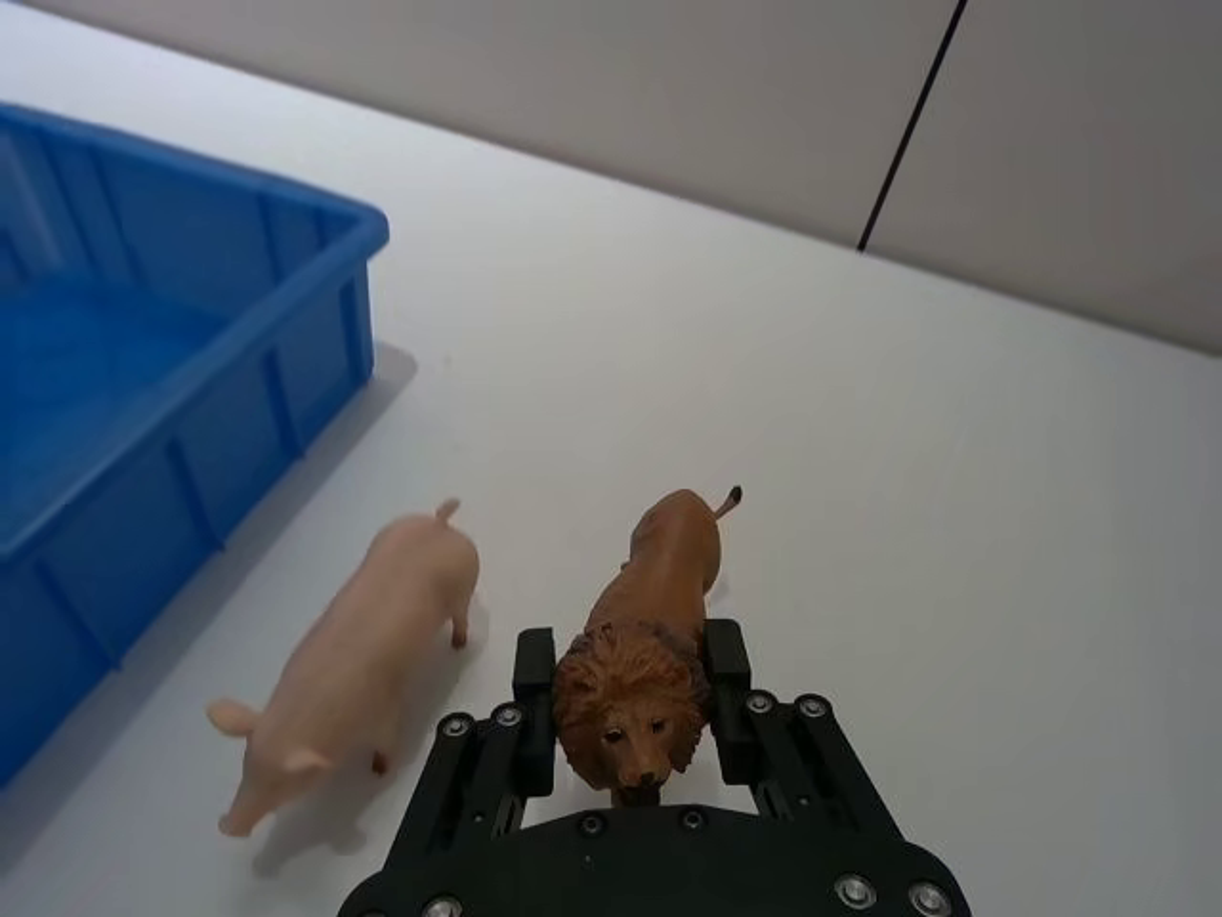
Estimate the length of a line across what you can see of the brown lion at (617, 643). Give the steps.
Real span ≈ 2.7 cm
Edge pixels: (572, 639), (700, 651)
Span in pixels = √((700 - 572)² + (651 - 639)²) = 129 px
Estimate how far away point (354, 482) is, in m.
0.28
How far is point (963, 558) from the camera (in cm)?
29.3
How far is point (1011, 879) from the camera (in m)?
0.21
